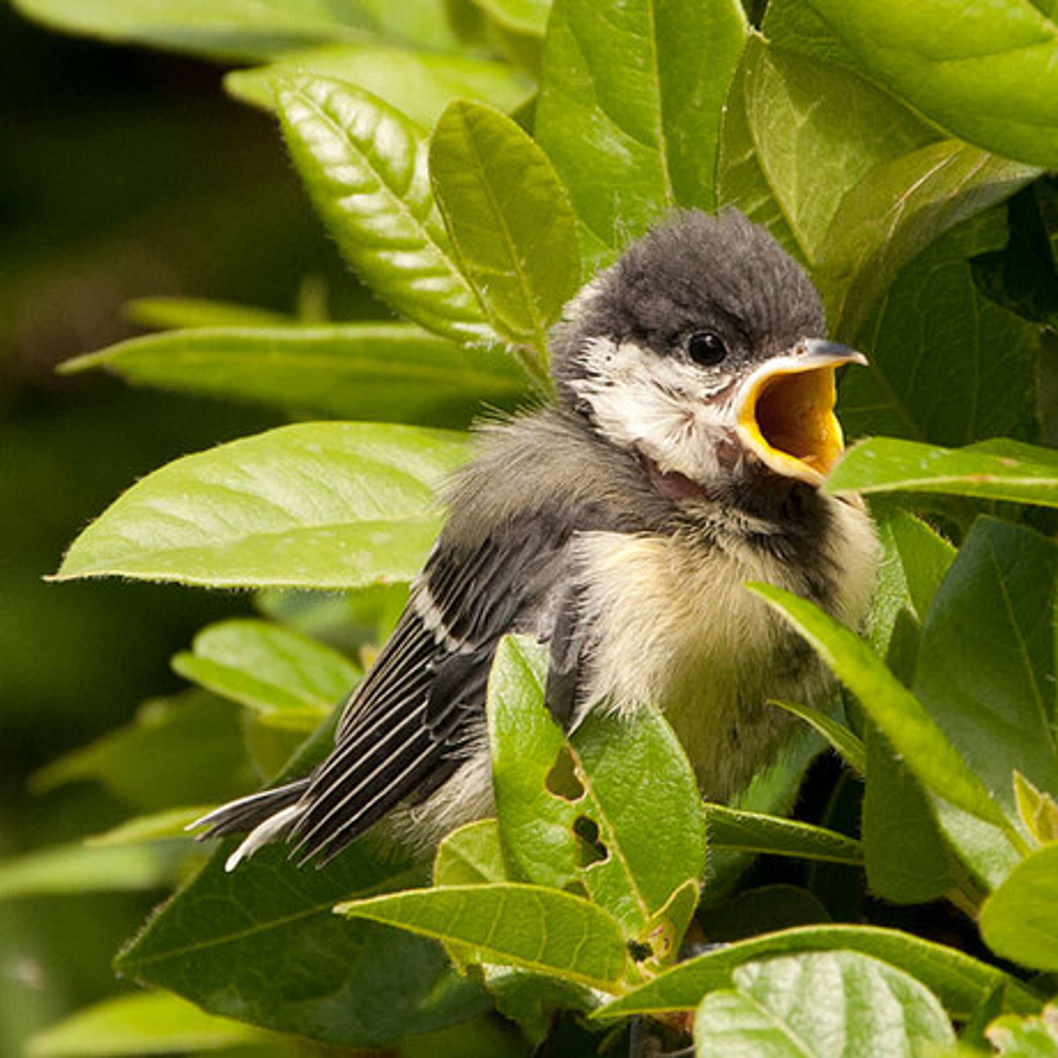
the green leaf @ column 325, row 371 range from camera (mm)	341
the spot at column 642, row 495 to the bird @ column 617, row 546 dist (mm)	12
the bird @ column 617, row 546 observed depth (mm)	323
